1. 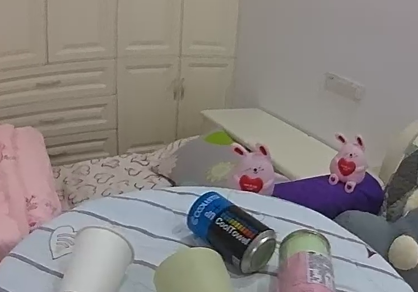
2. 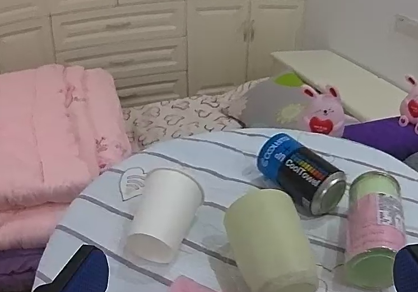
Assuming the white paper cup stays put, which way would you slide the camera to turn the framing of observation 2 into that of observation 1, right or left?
right

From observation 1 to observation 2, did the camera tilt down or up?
down

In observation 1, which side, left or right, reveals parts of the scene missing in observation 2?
right

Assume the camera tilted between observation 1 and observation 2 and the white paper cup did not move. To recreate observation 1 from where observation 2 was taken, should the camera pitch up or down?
up

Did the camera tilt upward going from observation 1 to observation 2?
no

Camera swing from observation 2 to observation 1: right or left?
right

